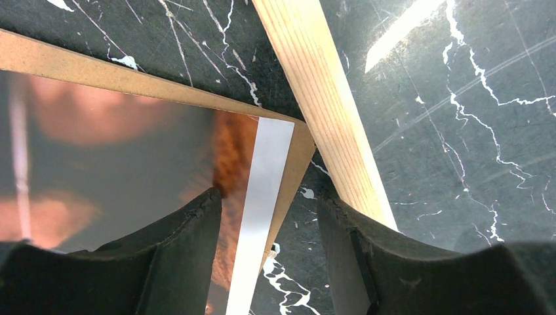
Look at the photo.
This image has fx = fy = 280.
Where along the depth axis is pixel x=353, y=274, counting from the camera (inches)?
3.2 in

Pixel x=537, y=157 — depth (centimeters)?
13.1 cm

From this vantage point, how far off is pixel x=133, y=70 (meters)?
0.120 m

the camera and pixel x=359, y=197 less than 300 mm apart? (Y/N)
Y

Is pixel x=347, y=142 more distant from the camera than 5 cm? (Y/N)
Y

